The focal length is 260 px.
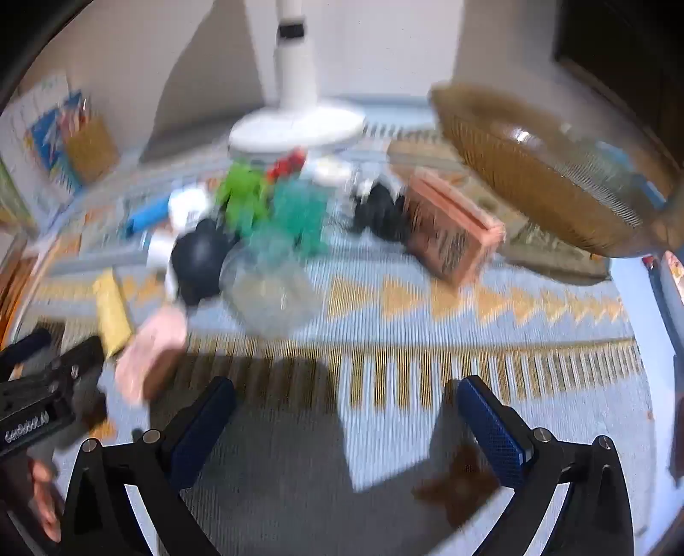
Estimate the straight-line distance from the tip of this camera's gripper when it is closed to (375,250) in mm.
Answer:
71

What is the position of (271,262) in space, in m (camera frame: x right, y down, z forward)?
(-0.039, -0.021, 0.135)

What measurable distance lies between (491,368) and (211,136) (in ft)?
1.307

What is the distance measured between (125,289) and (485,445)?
0.223 meters

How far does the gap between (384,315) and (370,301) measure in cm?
1.0

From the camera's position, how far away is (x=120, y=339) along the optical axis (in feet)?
0.362

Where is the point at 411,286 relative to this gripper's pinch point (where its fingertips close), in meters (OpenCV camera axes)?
(0.034, -0.045, 0.005)

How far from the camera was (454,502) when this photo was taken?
7.7 cm

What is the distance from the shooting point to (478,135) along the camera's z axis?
4.73 inches

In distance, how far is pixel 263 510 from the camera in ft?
0.254

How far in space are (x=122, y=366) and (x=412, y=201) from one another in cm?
17.8

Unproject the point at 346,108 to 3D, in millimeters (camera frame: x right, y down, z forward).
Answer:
(2, -234, 256)

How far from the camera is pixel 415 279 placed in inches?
5.39

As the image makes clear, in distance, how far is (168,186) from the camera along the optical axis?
20.9cm

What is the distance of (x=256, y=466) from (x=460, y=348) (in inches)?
4.12

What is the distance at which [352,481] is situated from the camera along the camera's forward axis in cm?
8.6

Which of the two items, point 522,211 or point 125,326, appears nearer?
point 125,326

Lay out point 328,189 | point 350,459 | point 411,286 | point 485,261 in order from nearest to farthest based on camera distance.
point 350,459
point 485,261
point 411,286
point 328,189

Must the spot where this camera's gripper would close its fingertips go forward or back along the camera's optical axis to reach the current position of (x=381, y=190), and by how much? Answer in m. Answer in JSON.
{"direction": "forward", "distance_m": 0.022}

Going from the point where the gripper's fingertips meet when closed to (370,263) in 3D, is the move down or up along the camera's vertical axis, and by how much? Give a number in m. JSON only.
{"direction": "up", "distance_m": 0.058}

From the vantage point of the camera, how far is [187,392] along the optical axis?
10.4 cm

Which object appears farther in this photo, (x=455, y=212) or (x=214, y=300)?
(x=214, y=300)

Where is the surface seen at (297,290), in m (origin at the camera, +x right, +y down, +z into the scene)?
(-0.024, -0.006, 0.134)

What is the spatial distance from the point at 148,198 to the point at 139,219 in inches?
2.48

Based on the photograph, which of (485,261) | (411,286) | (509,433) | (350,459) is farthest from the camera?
(411,286)

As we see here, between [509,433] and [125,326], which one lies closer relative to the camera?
[509,433]

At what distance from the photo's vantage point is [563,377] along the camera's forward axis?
0.334ft
